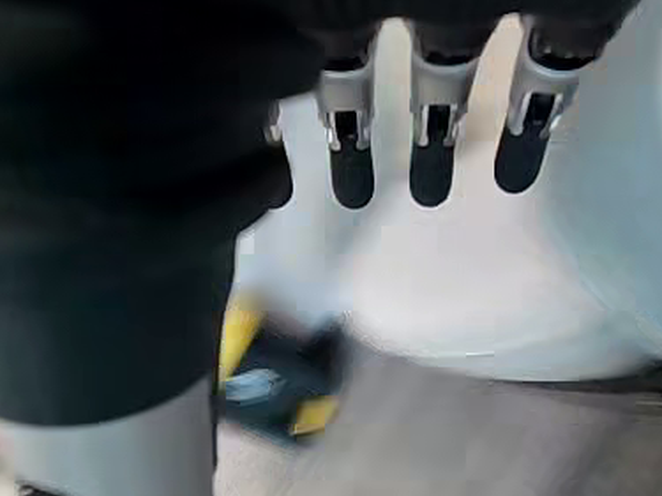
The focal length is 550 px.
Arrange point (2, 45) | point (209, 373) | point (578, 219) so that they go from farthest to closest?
point (578, 219) → point (209, 373) → point (2, 45)

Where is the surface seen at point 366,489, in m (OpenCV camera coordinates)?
(0.078, 0.528, 1.168)

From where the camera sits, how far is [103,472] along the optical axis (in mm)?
55

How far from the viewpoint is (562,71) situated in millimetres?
129

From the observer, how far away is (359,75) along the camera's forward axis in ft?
0.46

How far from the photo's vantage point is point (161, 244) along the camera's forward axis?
0.05m

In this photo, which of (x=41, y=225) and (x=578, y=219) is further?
(x=578, y=219)

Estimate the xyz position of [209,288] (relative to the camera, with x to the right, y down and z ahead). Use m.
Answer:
(-0.013, 0.004, 0.059)

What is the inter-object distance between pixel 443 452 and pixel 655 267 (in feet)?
2.02

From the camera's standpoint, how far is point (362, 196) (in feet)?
0.66

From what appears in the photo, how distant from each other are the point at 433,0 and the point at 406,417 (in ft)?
3.99

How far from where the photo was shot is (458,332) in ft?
2.19

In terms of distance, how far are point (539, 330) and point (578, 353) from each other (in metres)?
0.05

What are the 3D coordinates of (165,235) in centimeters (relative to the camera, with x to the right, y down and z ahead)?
(-1.5, -0.1, 5.0)

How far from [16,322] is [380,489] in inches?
47.51

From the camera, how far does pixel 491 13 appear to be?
7.7cm

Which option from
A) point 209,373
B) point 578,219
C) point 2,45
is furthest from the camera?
point 578,219

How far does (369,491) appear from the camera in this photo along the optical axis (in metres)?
1.16

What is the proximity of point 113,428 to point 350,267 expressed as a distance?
3.007ft

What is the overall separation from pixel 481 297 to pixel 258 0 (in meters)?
0.62

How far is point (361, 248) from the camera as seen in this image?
97.5 cm

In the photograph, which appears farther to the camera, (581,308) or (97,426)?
(581,308)

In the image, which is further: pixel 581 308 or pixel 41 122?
pixel 581 308
